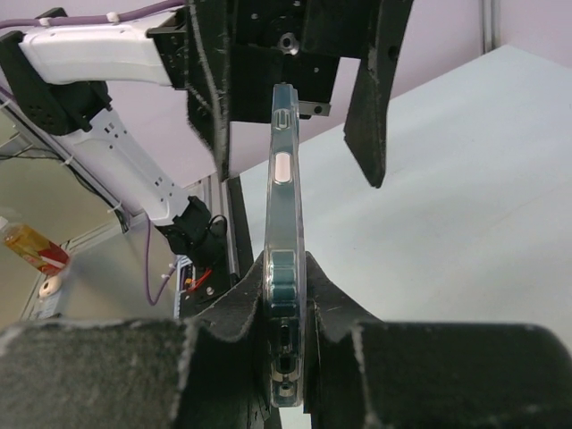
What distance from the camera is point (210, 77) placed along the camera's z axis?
0.188 m

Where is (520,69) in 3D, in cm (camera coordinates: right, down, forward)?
(49.1, -31.4, 73.6)

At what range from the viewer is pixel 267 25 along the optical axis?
0.228m

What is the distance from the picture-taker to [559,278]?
42.6 centimetres

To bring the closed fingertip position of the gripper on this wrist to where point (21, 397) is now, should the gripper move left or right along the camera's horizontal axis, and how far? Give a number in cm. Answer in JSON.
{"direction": "left", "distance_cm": 2.2}

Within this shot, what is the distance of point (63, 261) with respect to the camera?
36.06 inches

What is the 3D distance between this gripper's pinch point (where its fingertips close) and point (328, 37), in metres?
0.157

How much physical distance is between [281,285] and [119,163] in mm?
487

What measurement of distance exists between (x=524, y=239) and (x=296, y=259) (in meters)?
0.501

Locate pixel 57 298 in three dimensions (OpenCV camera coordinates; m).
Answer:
(-0.558, 0.197, 0.830)

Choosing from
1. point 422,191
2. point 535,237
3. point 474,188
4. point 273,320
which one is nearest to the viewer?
point 273,320

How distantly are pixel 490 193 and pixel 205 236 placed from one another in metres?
0.488

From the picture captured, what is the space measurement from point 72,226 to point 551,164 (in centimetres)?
109.7

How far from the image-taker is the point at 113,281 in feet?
2.607

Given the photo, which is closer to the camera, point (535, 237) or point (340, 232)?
point (535, 237)

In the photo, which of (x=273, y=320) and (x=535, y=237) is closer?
(x=273, y=320)

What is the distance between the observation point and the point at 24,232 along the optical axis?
2.785 ft

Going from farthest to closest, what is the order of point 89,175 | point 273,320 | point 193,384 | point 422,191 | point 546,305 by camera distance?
point 89,175 → point 422,191 → point 546,305 → point 273,320 → point 193,384

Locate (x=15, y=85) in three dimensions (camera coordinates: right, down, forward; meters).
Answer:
(-0.317, -0.152, 0.399)

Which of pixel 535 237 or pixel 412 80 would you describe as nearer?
pixel 535 237

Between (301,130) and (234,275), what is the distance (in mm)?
444

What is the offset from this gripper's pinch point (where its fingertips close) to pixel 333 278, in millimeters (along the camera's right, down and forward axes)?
(71, 82, 412)

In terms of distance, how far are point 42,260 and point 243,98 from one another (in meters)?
0.894

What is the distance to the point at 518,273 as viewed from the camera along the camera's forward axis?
0.450m

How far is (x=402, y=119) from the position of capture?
781mm

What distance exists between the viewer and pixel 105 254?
88.7cm

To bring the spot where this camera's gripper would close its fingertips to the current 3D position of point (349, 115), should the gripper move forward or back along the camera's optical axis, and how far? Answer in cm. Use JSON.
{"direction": "forward", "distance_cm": 9.2}
